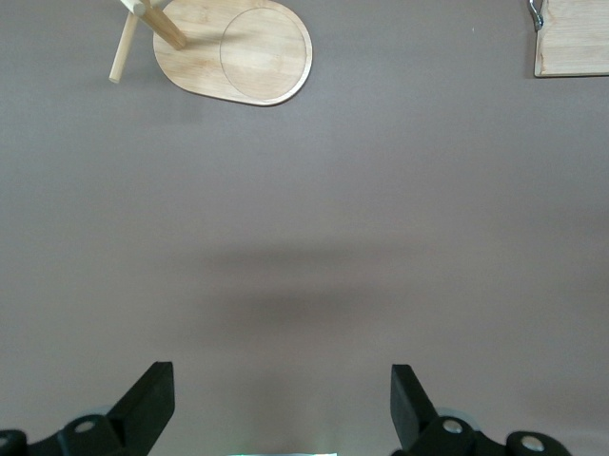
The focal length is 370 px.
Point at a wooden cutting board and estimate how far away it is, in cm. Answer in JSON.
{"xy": [248, 51], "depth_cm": 50.8}
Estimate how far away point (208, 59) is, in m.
0.51
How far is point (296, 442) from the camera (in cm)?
63.5
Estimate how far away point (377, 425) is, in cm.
63.0
